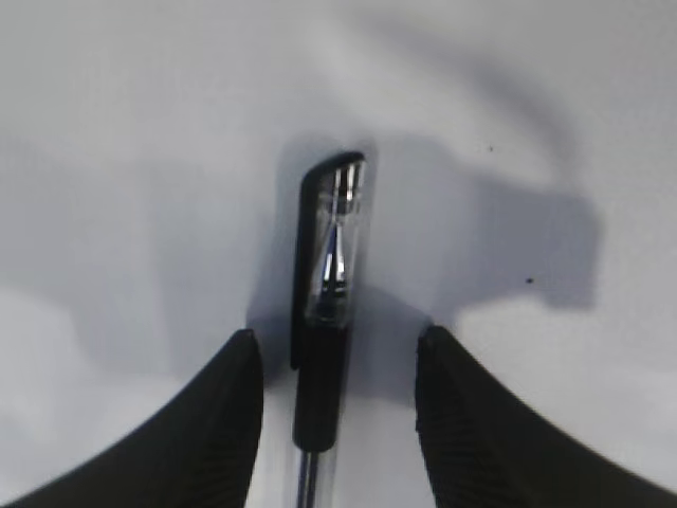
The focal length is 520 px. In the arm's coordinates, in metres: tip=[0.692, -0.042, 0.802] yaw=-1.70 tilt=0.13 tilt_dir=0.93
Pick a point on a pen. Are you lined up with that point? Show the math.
Pen: at (330, 275)
Spot straight below the gripper: (335, 342)
Gap right in the picture ≈ -0.001 m
Gap up in the picture ≈ 0.018 m
Picture right, in the arm's axes = (cos(yaw), sin(yaw)) = (cos(-1.70), sin(-1.70)) = (-0.129, -0.992)
Picture up, in the arm's axes = (-sin(yaw), cos(yaw)) = (0.992, -0.129)
Move = gap right × picture right + gap up × picture up = -0.001 × (-0.129, -0.992) + 0.018 × (0.992, -0.129) = (0.018, -0.001) m
Target = tip + move = (0.692, -0.042) + (0.018, -0.001) = (0.710, -0.043) m
Length of the move = √(0.018² + (-0.001)²) = 0.018 m
Lined up (within 0.02 m)? 0.018 < 0.02, so yes
